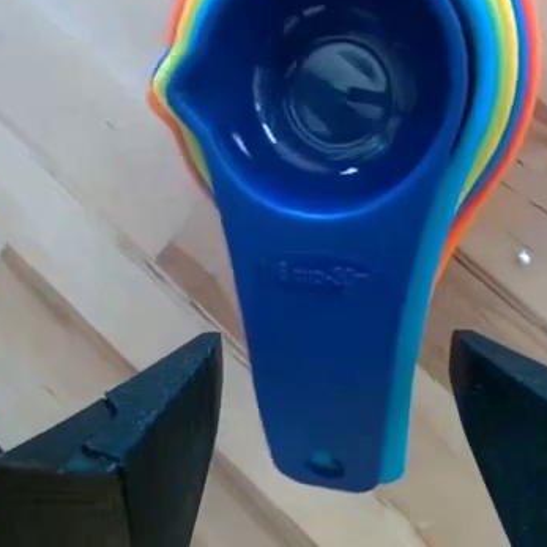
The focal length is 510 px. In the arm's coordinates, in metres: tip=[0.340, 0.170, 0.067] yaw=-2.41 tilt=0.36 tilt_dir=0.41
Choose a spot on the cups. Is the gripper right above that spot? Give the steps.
Cups: at (330, 167)
Going straight down, the gripper lands at: (345, 348)
Gap right in the picture: about -0.006 m
Gap up in the picture: about 0.038 m
Picture right, in the arm's axes = (cos(yaw), sin(yaw)) = (cos(-2.41), sin(-2.41)) = (-0.744, -0.668)
Picture up, in the arm's axes = (-sin(yaw), cos(yaw)) = (0.668, -0.744)
Move = gap right * picture right + gap up * picture up = -0.006 * (-0.744, -0.668) + 0.038 * (0.668, -0.744) = (0.030, -0.024) m
Target = tip + move = (0.340, 0.170) + (0.030, -0.024) = (0.370, 0.146) m
Distance to move = sqrt(0.030^2 + (-0.024)^2) = 0.038 m
Lined up (within 0.02 m)? 0.038 >= 0.02, so no
